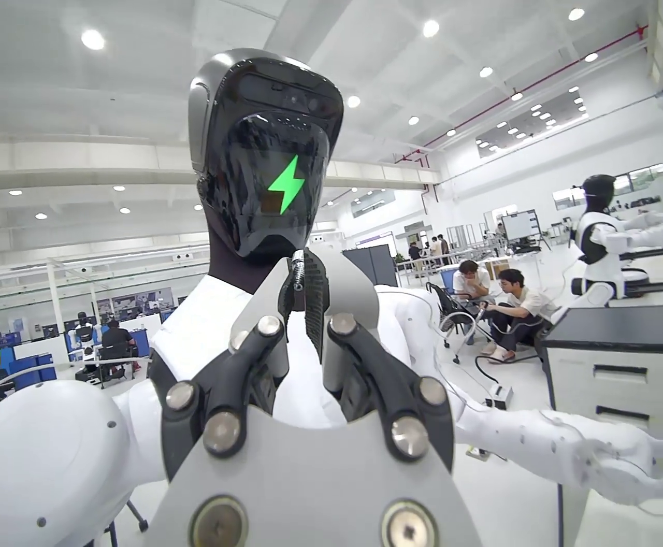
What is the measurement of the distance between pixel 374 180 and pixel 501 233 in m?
3.085

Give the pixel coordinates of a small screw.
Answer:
(296,268)

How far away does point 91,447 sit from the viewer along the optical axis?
0.177m

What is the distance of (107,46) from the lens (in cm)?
259.3

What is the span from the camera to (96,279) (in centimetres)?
535.8

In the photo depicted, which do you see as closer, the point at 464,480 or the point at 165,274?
the point at 464,480

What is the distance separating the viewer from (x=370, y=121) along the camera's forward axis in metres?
5.110

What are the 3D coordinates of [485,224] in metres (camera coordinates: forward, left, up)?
(5.384, -3.745, 0.936)

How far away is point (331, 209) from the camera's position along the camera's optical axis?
6771mm

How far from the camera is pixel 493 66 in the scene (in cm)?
412.6

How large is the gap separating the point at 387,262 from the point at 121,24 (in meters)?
4.504

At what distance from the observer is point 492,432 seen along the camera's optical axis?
0.426m

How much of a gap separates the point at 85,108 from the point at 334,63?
11.895ft

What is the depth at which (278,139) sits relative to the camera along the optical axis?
24.6cm

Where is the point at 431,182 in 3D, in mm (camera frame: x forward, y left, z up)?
(6596, -3058, 2271)

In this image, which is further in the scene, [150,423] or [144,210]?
[144,210]

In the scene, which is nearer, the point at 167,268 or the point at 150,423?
the point at 150,423

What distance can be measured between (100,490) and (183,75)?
14.537ft
